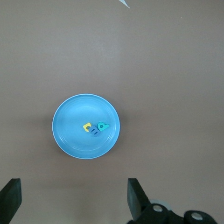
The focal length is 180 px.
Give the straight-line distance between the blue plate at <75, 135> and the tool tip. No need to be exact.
387 mm
